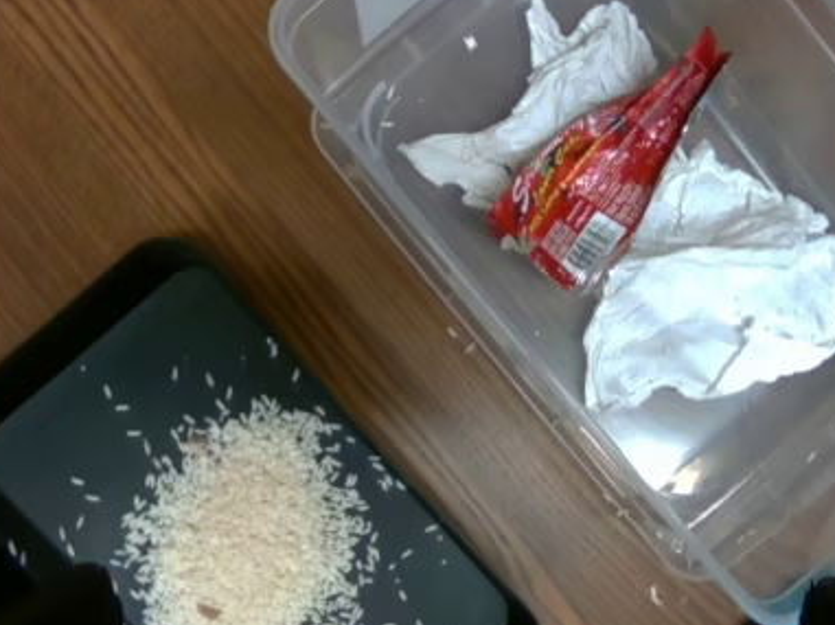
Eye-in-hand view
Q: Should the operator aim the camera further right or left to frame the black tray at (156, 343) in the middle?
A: left
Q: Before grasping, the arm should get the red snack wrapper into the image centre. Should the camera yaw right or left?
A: right
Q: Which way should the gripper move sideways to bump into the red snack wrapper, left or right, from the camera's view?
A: right
